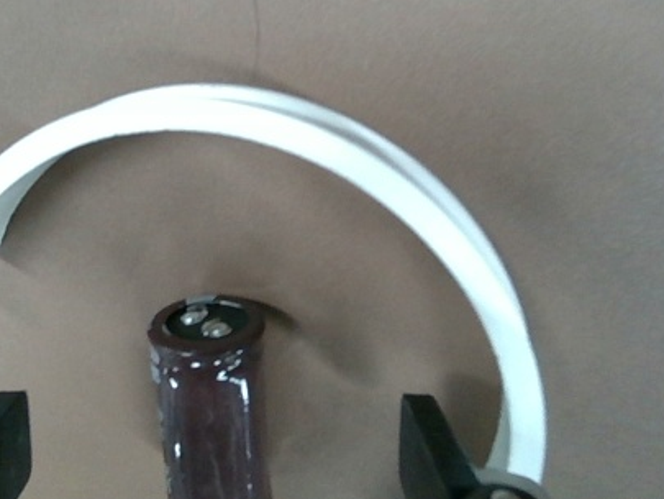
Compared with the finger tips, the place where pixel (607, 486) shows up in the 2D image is lower.
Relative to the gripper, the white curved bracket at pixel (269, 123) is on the right.
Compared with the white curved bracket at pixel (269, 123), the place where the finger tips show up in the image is lower.
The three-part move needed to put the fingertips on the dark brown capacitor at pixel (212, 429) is 0.0cm left, 0.3cm up and 0.6cm back.
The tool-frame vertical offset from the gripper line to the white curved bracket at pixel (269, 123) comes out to 7.8cm up.
